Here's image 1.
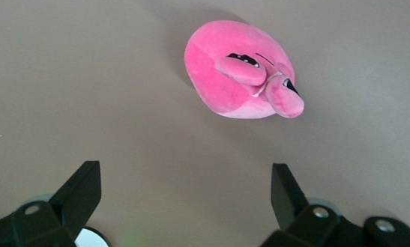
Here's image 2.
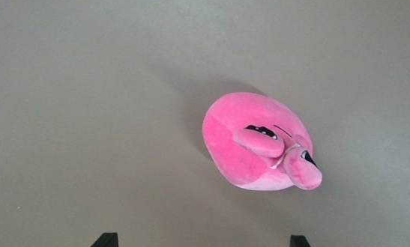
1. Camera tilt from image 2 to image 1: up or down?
Down
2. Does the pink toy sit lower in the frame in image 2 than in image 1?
Yes
